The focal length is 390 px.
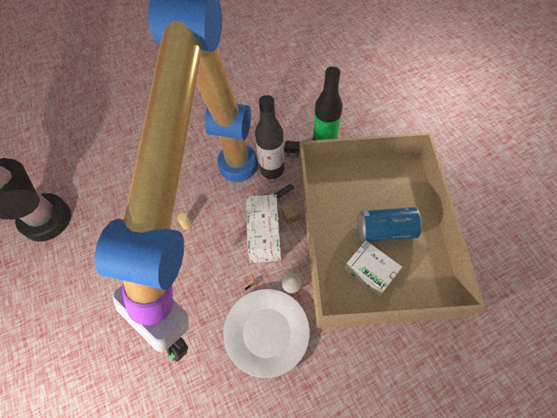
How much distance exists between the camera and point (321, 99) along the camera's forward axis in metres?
0.834

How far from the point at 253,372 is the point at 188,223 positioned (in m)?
0.341

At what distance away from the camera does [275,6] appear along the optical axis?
1.236 meters

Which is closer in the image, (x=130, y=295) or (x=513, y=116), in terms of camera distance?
(x=130, y=295)

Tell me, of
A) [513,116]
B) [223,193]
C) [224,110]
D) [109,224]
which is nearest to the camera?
[109,224]

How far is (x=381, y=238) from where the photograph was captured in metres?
0.815

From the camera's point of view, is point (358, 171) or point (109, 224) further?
point (358, 171)

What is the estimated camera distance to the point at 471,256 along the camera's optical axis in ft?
2.736

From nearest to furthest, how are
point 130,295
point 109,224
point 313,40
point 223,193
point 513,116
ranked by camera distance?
point 109,224 → point 130,295 → point 223,193 → point 513,116 → point 313,40

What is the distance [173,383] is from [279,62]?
859mm

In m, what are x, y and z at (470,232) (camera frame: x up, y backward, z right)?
(-0.051, -0.859, 0.418)

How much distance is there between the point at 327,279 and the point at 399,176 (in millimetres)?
307

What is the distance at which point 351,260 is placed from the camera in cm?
79.4

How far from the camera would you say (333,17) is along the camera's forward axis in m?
1.205

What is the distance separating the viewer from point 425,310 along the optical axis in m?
0.710

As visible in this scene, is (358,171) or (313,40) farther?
(313,40)

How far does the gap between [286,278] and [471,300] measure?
1.159 ft

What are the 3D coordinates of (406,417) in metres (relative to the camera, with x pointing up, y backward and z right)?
(-0.369, -0.698, 0.227)

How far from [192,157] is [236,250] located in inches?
10.83

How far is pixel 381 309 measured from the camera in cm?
78.5

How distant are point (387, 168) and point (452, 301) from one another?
13.04 inches

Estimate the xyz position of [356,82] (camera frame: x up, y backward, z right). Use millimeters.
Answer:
(345, -1076, 212)

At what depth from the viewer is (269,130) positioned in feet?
2.613
